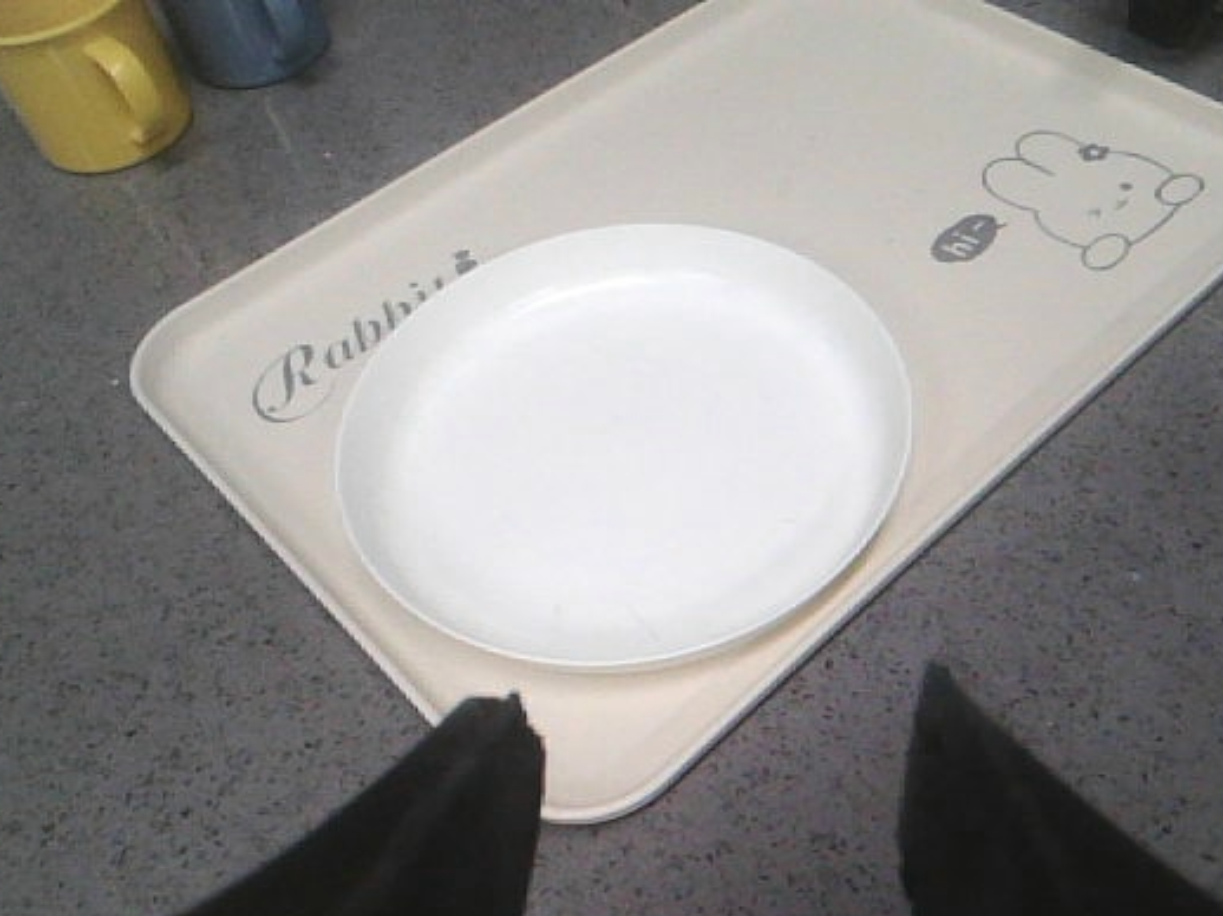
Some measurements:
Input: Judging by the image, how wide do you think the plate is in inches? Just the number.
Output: 7.1
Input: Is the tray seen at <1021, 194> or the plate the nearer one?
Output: plate
